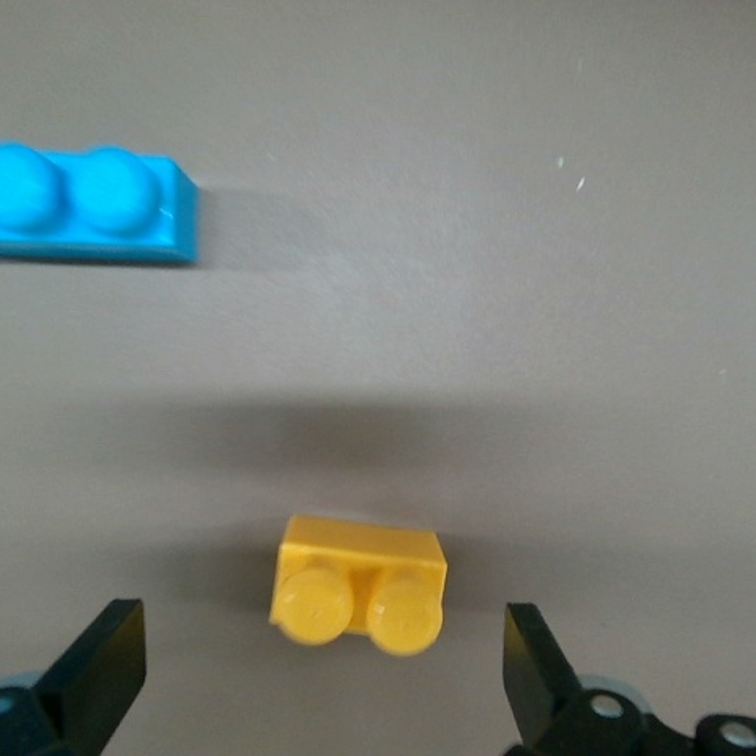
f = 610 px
Does the TCP fall short of the block at (x=358, y=578) after 1.1 inches along its heading? True or false?

true

how much do we shift the wrist sideways to center the fingers on the block at (x=358, y=578)
Tell me briefly.

0.3 inches right, roughly.

